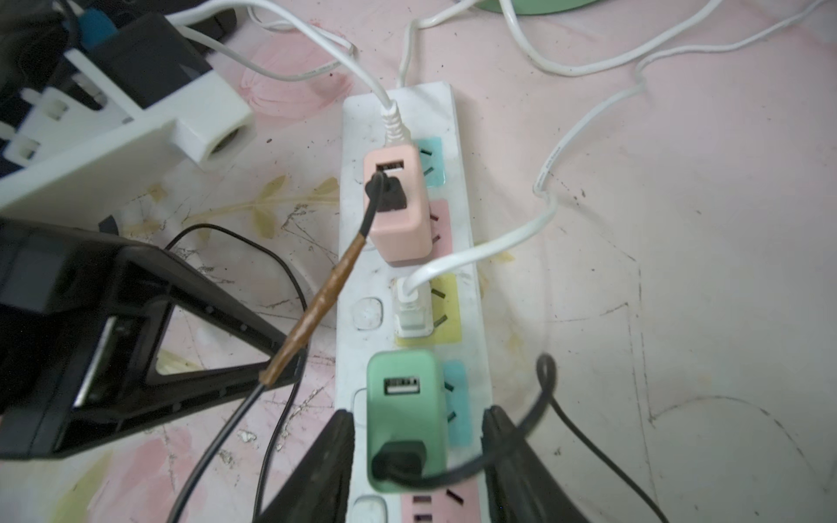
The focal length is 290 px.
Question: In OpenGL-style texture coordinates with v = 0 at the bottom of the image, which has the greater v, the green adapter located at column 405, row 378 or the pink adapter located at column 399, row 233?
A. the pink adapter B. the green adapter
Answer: A

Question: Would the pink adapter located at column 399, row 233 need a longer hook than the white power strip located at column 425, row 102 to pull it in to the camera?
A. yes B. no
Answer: B

